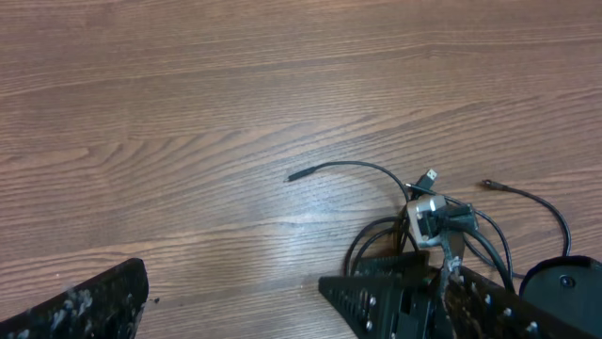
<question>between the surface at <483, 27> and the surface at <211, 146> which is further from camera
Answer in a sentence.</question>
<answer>Checking the surface at <483, 27> against the surface at <211, 146>, the farther from the camera turns out to be the surface at <483, 27>.</answer>
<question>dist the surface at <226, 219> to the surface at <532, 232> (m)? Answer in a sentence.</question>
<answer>Between the surface at <226, 219> and the surface at <532, 232>, the distance is 0.406 m.</answer>
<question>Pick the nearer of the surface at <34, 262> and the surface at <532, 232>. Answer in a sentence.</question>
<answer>Depth-wise, of the surface at <34, 262> and the surface at <532, 232>, the nearer is the surface at <34, 262>.</answer>
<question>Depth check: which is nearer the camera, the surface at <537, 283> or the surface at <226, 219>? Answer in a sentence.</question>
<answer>Between the surface at <537, 283> and the surface at <226, 219>, the lens is nearest to the surface at <537, 283>.</answer>
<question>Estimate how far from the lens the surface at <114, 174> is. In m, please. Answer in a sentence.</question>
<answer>Seen from the camera, the surface at <114, 174> lies at a depth of 0.372 m.</answer>
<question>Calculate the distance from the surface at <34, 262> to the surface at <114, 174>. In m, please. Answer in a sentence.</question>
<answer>The real-world distance between the surface at <34, 262> and the surface at <114, 174> is approximately 0.125 m.</answer>
